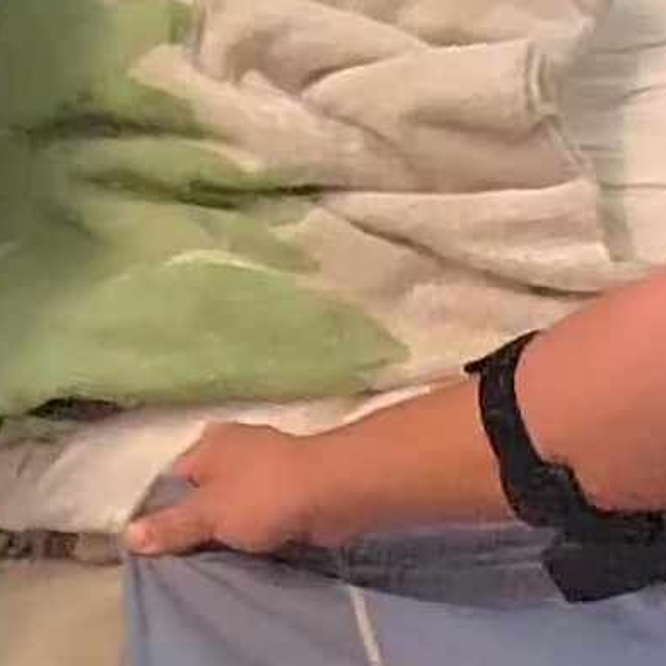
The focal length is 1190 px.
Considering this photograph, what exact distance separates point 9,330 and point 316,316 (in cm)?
17.6

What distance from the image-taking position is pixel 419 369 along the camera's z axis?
27.71 inches

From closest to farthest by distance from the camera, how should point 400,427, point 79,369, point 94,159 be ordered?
point 400,427 < point 79,369 < point 94,159

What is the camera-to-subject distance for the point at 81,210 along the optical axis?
759 mm

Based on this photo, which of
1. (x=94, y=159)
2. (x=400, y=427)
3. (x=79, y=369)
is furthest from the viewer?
(x=94, y=159)

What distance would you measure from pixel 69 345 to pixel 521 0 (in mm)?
346

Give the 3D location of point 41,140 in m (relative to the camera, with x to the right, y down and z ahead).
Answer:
(-0.187, -0.121, 0.804)

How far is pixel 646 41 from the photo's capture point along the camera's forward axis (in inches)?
31.23

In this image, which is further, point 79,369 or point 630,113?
point 630,113

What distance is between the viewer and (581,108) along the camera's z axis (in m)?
0.767

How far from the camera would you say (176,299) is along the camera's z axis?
27.32 inches

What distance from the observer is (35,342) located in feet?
2.263

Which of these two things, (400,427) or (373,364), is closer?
(400,427)

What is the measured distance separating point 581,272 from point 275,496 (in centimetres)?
25.9

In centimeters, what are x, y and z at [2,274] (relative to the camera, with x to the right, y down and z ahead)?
(-20.0, -3.4, 74.7)

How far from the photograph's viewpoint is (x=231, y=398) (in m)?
0.684

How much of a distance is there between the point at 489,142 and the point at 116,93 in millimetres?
228

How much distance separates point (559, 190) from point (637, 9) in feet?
0.555

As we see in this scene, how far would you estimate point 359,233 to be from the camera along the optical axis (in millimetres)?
729

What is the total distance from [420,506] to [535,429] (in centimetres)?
7.9

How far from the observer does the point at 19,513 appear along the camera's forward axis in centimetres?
67.7

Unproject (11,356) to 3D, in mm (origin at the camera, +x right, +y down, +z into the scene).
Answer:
(-181, 14, 687)

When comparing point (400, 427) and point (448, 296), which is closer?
point (400, 427)
